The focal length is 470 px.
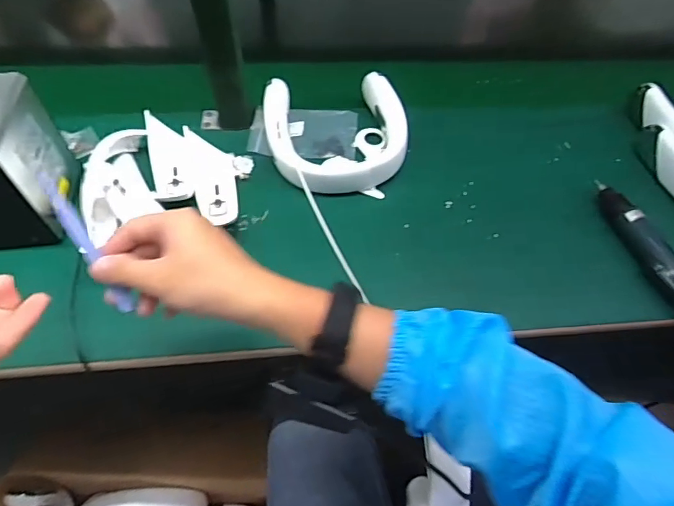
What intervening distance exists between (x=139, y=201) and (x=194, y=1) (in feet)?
0.783

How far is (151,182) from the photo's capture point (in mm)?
630

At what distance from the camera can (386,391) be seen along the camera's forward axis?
0.339 m

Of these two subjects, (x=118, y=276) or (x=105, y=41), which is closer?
(x=118, y=276)

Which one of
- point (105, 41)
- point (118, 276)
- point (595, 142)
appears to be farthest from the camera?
point (105, 41)

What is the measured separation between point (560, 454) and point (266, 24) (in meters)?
1.547

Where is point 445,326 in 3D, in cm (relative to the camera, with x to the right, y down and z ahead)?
(7.7, 5.2, 32.8)

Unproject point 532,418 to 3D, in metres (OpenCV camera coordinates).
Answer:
(0.128, 0.108, 0.302)

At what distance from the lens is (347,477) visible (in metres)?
0.572

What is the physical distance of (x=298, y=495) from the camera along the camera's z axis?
1.819ft

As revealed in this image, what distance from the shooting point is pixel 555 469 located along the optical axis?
28.7cm

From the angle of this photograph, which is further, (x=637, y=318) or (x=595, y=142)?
(x=595, y=142)

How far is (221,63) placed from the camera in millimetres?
611

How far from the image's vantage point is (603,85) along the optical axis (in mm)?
840

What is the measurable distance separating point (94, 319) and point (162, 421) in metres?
0.409

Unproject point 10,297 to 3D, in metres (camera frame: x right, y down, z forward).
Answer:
(-0.245, 0.034, 0.373)

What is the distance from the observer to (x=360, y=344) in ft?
1.098

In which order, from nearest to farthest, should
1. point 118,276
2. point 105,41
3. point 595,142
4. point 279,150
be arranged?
point 118,276
point 279,150
point 595,142
point 105,41

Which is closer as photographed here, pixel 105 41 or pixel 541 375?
pixel 541 375

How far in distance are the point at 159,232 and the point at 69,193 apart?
1.017ft

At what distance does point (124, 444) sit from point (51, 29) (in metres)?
1.916

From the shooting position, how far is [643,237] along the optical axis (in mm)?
556

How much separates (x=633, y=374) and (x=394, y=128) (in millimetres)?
880
